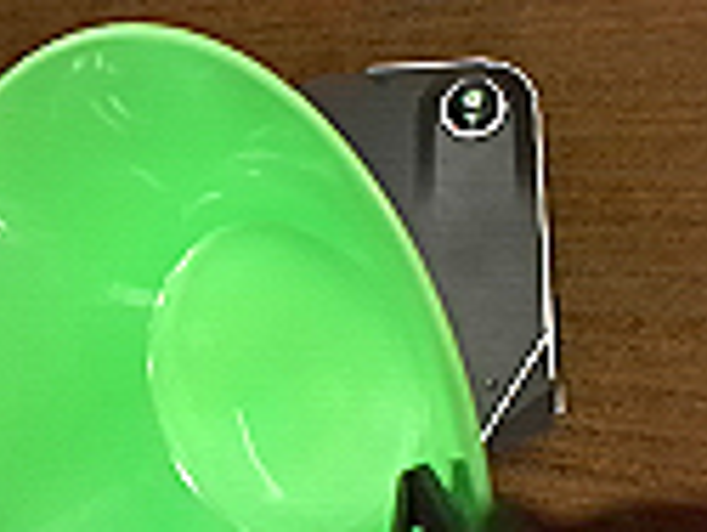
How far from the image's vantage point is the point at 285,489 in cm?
16.9

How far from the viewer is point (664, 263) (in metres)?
0.666

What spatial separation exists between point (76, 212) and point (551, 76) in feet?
2.313

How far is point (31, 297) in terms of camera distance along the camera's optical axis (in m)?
0.173

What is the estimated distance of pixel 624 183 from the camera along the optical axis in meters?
0.683

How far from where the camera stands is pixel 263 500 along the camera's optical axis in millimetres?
172

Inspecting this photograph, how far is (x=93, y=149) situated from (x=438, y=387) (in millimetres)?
127

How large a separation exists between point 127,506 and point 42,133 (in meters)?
0.124

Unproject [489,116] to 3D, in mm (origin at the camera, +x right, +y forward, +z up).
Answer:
(132, 493, 146)

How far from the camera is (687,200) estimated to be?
66.2 cm

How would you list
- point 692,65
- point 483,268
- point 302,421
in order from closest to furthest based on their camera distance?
point 302,421 → point 483,268 → point 692,65

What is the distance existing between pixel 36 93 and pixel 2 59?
43.46 inches

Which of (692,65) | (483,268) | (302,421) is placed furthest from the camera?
(692,65)

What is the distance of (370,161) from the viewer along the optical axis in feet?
1.730

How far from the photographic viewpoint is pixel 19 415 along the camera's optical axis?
0.171m

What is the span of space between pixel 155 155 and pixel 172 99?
0.024m

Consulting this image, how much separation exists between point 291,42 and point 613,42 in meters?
0.479

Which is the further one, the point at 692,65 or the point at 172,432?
the point at 692,65

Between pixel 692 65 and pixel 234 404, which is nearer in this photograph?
pixel 234 404

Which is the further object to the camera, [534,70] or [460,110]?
[534,70]

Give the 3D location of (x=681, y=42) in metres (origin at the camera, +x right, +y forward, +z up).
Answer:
(0.435, 0.670, 0.297)

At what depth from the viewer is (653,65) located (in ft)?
2.224

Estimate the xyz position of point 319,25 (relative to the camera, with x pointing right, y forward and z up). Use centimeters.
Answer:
(-5.2, 79.7, 37.6)
